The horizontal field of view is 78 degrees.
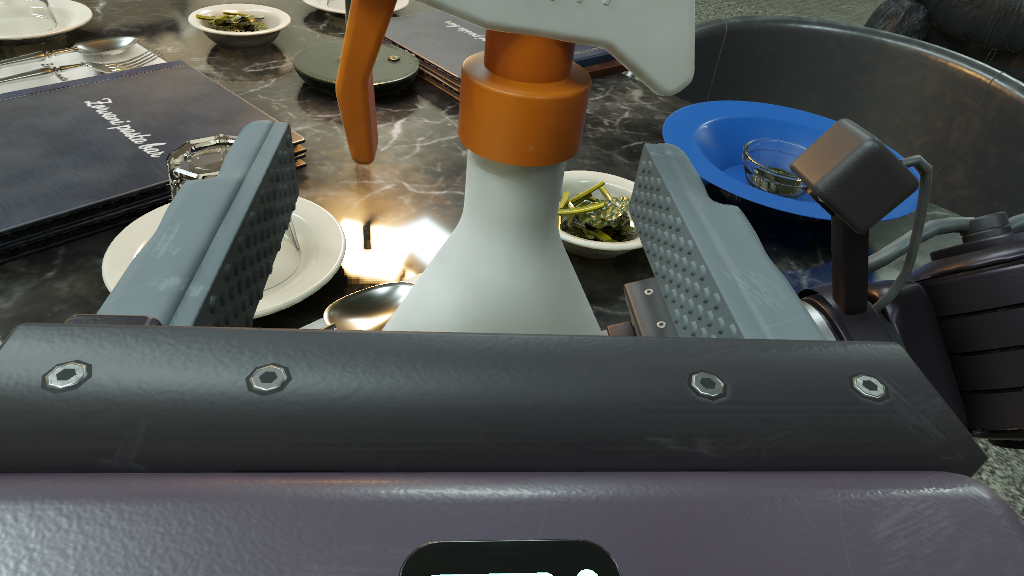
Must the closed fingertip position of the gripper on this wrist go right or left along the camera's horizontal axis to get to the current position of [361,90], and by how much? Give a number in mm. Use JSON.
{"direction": "left", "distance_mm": 26}

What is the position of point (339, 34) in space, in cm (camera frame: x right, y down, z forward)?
(-22.7, -33.4, 83.7)

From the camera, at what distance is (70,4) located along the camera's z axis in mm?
773

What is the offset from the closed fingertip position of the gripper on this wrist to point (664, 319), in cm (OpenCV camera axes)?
(7.2, 4.3, 9.5)

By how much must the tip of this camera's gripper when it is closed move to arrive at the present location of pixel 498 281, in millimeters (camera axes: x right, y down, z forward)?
(7, 28, 20)

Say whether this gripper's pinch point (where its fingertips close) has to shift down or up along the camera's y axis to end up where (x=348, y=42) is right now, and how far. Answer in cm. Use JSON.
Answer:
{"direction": "up", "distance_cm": 2.6}

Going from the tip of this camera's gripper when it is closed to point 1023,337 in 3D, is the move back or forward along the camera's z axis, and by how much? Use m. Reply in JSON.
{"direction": "forward", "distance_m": 0.049}

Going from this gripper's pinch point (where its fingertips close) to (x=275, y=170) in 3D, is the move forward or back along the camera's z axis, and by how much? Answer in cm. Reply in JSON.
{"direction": "back", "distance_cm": 2.3}

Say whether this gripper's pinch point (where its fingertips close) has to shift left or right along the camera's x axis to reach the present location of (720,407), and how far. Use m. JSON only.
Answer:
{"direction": "right", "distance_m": 0.035}

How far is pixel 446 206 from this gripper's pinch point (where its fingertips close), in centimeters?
37.6

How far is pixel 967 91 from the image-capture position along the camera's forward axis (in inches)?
37.57

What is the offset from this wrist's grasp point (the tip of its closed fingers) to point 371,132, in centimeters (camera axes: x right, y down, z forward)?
(-2.5, -0.9, 0.1)

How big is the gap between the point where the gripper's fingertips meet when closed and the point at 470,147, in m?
0.006

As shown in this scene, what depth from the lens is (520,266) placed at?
180 mm

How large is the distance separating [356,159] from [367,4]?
0.127 feet

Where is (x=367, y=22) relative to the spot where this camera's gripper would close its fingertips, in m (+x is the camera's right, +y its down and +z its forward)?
(-0.022, -0.030, -0.017)

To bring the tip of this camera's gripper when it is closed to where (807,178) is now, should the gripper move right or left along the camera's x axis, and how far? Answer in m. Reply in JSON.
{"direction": "right", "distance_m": 0.100}

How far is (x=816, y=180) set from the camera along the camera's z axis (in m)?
0.189
